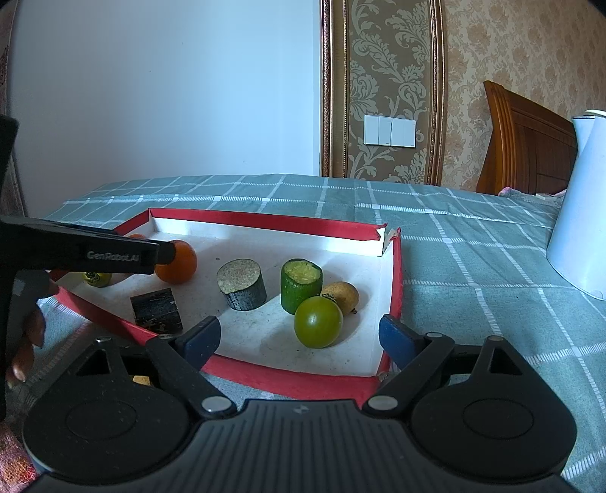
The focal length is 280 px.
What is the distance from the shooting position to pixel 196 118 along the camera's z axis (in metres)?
0.795

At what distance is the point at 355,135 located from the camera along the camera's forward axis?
781mm

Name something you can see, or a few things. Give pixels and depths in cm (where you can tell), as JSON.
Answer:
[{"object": "teal plaid-covered bed", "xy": [474, 243], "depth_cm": 34.0}, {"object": "shallow red-edged tray", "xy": [265, 220], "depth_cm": 32.1}, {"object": "white jug", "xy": [580, 212]}, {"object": "red tray", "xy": [303, 379], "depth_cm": 13.6}]

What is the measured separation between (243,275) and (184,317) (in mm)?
64

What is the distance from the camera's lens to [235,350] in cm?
19.1

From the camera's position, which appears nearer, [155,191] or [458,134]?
[155,191]

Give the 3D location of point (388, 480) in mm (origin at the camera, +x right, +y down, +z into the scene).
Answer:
(15, 38, 34)

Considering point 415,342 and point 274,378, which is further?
point 274,378

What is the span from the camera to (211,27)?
651 mm

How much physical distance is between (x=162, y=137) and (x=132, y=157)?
0.136 m

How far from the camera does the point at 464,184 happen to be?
953 millimetres

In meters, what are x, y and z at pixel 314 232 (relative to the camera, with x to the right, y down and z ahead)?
(0.016, -0.023, 0.309)

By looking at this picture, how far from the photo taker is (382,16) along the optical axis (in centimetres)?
60.7

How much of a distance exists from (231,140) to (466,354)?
0.902 meters

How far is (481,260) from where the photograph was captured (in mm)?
298

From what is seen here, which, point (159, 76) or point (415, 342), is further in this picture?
point (159, 76)

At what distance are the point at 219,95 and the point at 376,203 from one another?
64.1 centimetres

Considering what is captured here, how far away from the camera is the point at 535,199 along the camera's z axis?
2.582 feet
